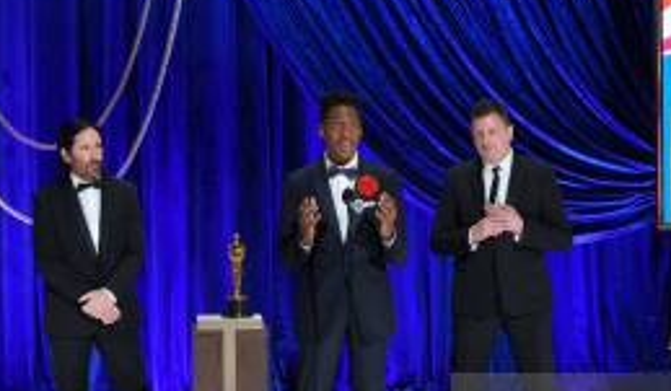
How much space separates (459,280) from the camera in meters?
6.61

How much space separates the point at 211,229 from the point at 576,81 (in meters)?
1.66

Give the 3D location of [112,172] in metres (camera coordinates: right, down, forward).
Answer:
(-0.94, -0.10, 8.61)

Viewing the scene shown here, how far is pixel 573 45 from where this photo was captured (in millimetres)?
8634

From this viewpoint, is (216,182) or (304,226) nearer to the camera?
(304,226)

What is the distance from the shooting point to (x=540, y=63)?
8.63 meters

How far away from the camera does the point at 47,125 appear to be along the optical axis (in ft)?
28.2

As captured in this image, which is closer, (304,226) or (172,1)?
(304,226)

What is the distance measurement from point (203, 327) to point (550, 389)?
1.38m

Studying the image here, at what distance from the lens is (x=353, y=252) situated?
6266mm

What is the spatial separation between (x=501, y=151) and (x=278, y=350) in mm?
2384

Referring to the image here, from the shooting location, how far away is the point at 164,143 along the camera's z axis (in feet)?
28.6

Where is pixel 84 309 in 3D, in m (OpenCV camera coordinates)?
(-0.80, 0.36, 6.52)

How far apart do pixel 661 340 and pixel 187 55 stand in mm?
2345

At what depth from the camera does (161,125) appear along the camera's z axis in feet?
28.6

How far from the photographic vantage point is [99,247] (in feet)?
21.8

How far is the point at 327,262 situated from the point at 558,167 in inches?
101

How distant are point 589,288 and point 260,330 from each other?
3219 millimetres

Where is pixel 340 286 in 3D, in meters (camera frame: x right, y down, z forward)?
(0.02, 0.28, 6.26)

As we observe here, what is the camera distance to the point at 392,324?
249 inches
